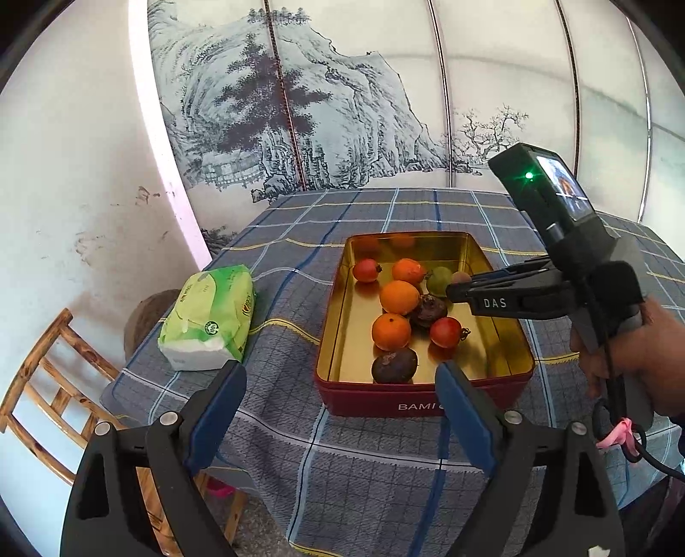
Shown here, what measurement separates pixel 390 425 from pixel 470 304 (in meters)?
0.116

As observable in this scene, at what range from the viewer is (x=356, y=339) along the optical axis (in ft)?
0.904

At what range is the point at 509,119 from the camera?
1.889 ft

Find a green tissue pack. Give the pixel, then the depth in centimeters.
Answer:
(210, 317), 26.1 centimeters

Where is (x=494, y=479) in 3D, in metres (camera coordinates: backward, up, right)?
(-0.044, -0.047, 0.038)

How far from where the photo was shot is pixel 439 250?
355 mm

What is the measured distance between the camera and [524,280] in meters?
0.127

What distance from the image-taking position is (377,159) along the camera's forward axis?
0.761m

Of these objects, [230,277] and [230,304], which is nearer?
[230,304]

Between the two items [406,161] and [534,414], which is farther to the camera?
[406,161]

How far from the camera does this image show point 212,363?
25.7 cm

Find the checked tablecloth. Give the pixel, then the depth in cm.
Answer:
(300, 274), 36.3 cm

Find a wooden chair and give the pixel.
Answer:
(62, 401)

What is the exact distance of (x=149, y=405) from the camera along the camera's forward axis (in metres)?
0.227

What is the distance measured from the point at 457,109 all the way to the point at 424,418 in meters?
0.842

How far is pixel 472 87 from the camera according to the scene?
551 mm

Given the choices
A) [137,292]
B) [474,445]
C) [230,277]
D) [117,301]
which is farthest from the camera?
[137,292]

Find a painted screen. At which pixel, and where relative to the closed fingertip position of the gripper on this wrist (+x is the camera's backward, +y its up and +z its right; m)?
(343, 120), offset (-0.560, 0.559, 0.008)

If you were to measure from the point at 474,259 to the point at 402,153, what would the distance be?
580 mm

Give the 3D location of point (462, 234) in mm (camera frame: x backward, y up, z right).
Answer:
(-332, 78, 169)

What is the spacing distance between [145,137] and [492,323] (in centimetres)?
120.4

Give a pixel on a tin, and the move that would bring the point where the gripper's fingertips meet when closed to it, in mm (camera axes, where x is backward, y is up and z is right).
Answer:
[422,405], offset (-51, -53, 63)
